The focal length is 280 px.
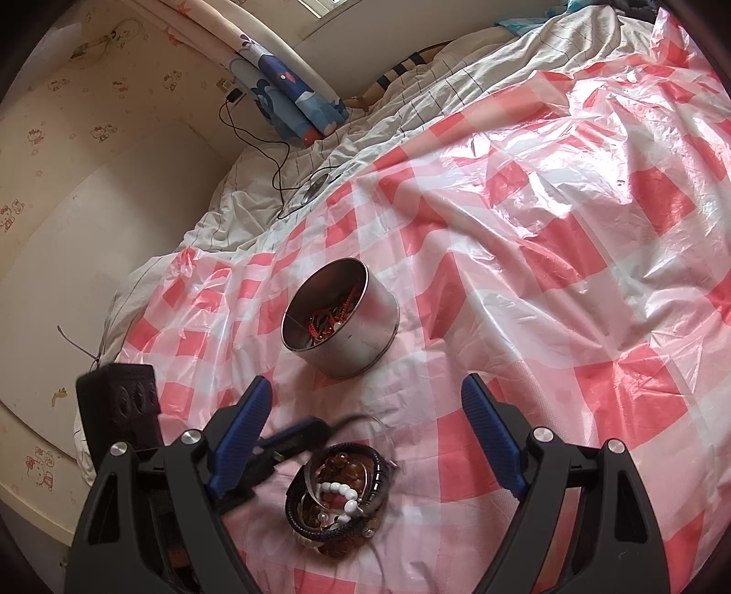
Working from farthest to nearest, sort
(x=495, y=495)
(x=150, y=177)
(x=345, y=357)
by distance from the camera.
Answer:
1. (x=150, y=177)
2. (x=345, y=357)
3. (x=495, y=495)

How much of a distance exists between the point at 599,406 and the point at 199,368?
1.613 ft

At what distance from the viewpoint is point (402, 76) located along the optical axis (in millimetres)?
665

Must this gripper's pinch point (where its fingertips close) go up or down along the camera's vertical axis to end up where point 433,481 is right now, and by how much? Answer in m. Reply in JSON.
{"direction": "down", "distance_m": 0.063}

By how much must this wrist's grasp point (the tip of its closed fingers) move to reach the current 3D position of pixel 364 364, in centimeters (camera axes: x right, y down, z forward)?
(-0.3, 1.1, 9.7)

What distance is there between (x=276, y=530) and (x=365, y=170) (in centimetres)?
50.5

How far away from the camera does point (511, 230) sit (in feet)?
0.628

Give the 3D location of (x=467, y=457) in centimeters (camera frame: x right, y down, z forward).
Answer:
(5.4, 8.2, 13.0)

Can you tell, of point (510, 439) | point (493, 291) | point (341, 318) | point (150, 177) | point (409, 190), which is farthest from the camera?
point (150, 177)

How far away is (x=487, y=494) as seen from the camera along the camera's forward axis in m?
0.106

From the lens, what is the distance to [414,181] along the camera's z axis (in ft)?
1.022

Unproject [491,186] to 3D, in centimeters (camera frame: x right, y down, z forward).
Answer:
(12.4, -12.0, 24.4)

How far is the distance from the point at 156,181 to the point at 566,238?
1207mm

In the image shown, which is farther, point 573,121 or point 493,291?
point 573,121

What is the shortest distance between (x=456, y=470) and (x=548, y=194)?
21.2cm

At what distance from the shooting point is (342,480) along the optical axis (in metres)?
0.169

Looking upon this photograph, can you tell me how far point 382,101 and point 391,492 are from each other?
0.954m

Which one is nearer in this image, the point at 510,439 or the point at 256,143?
the point at 510,439

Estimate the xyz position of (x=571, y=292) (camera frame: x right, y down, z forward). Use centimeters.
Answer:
(12.8, -0.9, 14.2)

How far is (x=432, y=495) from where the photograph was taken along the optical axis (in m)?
0.129

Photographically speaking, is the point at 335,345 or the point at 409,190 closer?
the point at 335,345

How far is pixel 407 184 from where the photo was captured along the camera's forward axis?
0.316 m

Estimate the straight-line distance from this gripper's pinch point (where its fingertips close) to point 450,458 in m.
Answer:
0.068

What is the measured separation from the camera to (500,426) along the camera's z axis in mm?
78

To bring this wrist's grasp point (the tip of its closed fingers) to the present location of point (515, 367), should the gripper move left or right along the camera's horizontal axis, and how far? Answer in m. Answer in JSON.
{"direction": "right", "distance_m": 0.069}

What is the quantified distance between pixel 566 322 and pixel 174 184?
4.017 feet

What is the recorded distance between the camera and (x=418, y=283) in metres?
0.245
